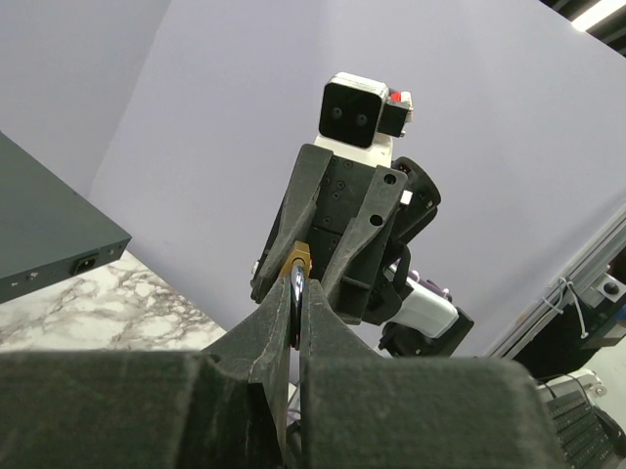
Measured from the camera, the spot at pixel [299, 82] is 32.4 inches away.
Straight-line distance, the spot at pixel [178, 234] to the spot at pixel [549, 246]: 33.6 inches.
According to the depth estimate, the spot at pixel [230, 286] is 38.4 inches from the camera.
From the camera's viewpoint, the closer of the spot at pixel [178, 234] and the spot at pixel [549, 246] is the spot at pixel [549, 246].
